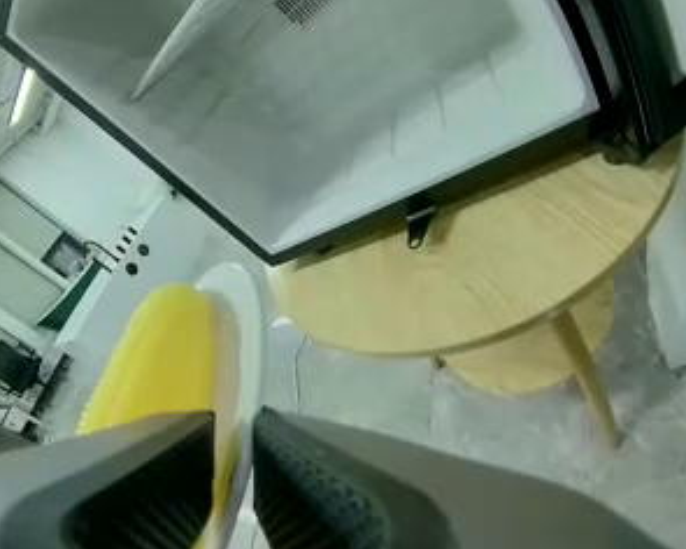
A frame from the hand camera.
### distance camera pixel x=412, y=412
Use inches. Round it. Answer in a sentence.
Measured from the camera, pixel x=412, y=412 is 41 in away.

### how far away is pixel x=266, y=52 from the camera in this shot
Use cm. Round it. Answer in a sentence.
In camera coordinates, pixel x=266, y=52 has a depth of 43 cm.

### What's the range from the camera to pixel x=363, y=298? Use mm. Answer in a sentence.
Along the camera's viewing axis, pixel x=363, y=298 is 379 mm out.

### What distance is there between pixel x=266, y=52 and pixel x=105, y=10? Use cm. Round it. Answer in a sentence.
The segment joining pixel x=266, y=52 and pixel x=105, y=10 has a length of 22 cm.

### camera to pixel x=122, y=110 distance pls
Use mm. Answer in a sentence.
Along the camera's viewing axis, pixel x=122, y=110 is 312 mm out.

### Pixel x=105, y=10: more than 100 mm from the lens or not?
yes

